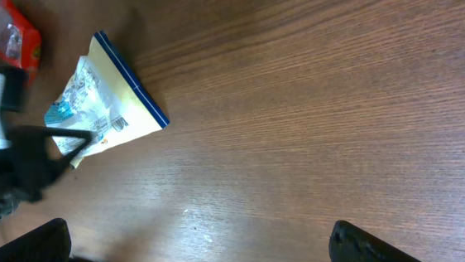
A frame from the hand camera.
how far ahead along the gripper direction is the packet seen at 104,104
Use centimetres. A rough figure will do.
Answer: About 27 centimetres.
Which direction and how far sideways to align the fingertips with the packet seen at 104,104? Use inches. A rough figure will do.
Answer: Left by 5 inches.
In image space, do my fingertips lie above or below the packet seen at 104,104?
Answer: Below.
